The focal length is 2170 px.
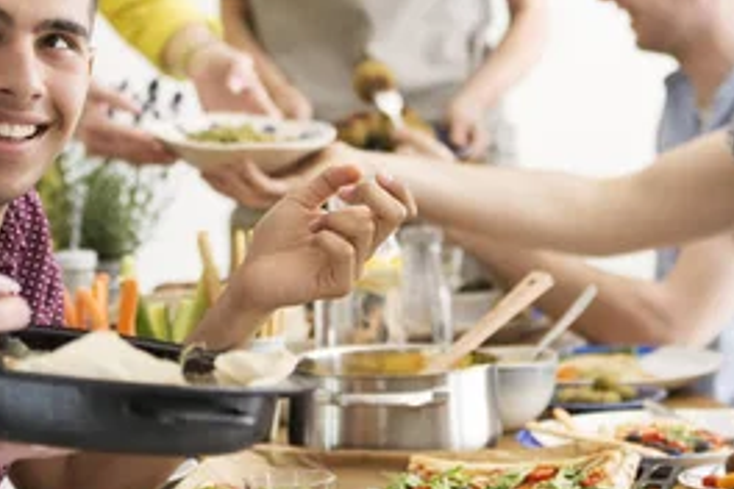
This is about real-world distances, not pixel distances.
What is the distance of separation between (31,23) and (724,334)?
1.87 metres

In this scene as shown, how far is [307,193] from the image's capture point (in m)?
2.22

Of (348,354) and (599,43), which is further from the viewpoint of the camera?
(599,43)

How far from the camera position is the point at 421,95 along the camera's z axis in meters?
4.98

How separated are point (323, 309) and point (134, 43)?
1.57 metres

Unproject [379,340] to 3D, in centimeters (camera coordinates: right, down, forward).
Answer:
(2, 13, 301)

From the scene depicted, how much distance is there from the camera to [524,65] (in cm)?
484

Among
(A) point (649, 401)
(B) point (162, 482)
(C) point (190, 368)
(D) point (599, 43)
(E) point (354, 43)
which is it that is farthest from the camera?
(D) point (599, 43)

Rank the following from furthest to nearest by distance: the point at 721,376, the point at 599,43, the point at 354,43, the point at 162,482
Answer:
the point at 599,43, the point at 354,43, the point at 721,376, the point at 162,482

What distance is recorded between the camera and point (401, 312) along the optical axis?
9.85 feet

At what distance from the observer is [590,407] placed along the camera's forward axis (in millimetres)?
2818

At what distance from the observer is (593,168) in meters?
7.04

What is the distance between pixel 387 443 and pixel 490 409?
0.13m

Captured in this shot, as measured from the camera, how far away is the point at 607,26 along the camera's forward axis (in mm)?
6951

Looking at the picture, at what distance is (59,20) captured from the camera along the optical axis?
6.94 ft

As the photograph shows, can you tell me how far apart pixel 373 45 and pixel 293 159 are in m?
1.69

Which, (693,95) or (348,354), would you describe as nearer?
(348,354)

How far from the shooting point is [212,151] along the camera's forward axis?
316cm

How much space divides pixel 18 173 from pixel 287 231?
0.28m

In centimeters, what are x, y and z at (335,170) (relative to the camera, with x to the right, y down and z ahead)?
(-3, -7, 220)

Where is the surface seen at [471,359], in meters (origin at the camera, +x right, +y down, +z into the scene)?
(0.13, 0.14, 2.67)

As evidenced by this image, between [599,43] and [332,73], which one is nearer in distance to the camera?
[332,73]

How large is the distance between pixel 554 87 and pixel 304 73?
218cm
